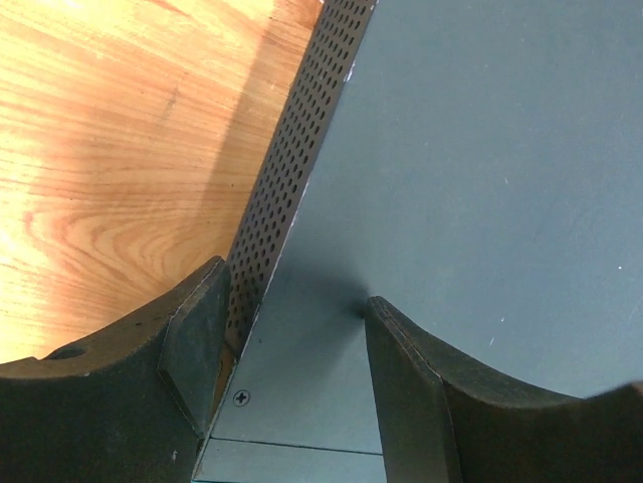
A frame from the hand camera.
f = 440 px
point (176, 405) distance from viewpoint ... 0.084 m
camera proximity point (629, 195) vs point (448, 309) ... Point (448, 309)
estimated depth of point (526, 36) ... 0.169 m
